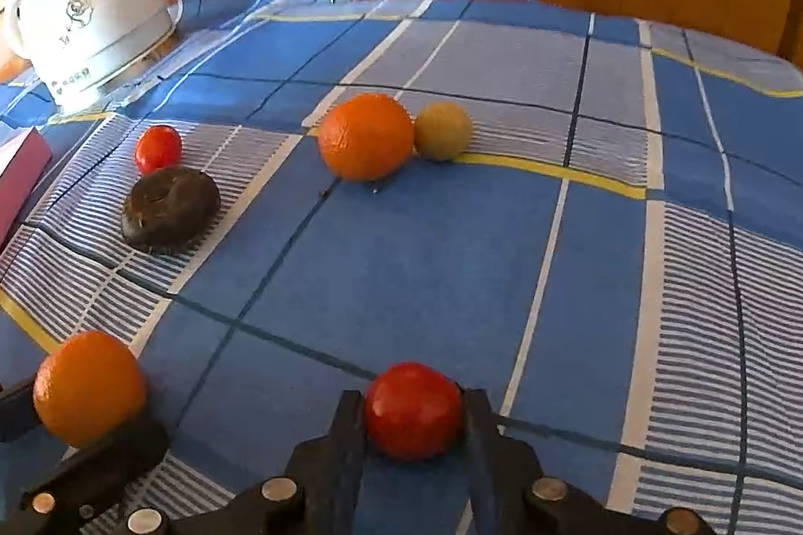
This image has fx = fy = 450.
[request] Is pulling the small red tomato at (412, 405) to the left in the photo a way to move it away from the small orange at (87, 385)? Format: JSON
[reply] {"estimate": "no"}
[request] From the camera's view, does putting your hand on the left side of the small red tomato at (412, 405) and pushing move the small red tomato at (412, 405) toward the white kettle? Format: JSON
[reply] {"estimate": "no"}
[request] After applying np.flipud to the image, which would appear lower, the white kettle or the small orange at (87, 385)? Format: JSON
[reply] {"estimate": "the white kettle"}
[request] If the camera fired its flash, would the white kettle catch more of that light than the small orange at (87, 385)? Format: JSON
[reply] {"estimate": "no"}
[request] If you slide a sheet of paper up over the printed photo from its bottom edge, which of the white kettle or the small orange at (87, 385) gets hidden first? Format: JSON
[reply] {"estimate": "the small orange"}
